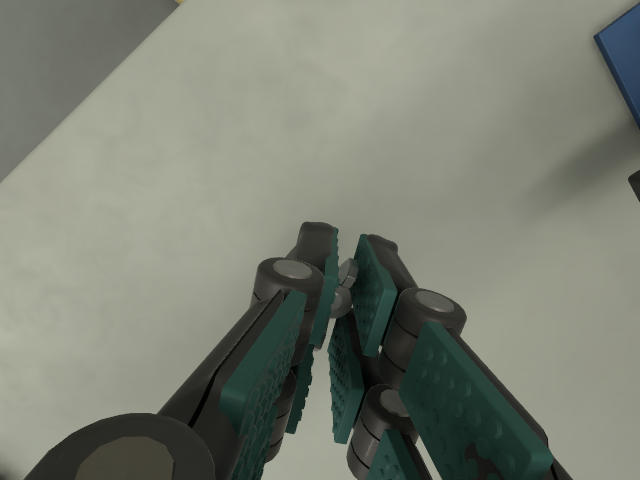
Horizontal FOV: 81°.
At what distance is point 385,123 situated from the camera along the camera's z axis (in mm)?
249

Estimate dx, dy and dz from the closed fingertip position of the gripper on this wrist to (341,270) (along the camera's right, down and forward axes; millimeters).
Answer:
(3, -14, 7)

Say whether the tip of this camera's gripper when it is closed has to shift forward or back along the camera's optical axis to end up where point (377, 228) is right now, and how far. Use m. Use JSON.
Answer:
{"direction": "forward", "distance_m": 0.145}

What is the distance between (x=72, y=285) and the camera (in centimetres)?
29.0

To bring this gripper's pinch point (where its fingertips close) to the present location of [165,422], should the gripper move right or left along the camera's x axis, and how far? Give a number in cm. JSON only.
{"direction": "left", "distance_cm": 2.1}

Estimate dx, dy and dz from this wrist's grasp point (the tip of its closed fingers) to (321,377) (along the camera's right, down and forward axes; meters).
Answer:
(-0.003, 0.089, 0.186)

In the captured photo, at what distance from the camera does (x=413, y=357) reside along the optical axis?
8.3cm

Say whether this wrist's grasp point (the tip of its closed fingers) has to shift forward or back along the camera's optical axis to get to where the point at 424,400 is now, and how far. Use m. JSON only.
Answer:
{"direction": "back", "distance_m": 0.050}

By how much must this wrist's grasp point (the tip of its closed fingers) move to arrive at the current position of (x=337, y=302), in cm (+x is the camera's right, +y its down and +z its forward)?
(0.2, -0.1, 1.4)

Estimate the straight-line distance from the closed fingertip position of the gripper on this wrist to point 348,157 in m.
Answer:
0.154

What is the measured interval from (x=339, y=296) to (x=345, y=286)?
1.9cm

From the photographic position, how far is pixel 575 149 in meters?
0.252

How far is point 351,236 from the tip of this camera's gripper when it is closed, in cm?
15.1

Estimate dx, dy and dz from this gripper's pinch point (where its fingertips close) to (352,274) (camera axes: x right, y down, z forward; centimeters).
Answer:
(0.6, -1.4, -0.4)

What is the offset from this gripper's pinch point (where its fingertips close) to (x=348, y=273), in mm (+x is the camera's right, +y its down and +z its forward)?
(5, -14, -4)

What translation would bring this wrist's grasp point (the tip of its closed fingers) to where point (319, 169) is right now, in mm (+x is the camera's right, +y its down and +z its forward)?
(-5, -73, 133)

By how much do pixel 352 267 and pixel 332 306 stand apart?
0.022 meters

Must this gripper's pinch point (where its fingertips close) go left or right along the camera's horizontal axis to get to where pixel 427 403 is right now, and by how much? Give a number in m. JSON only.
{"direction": "right", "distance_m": 0.017}

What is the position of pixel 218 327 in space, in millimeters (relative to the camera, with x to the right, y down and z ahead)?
(-81, 69, 300)
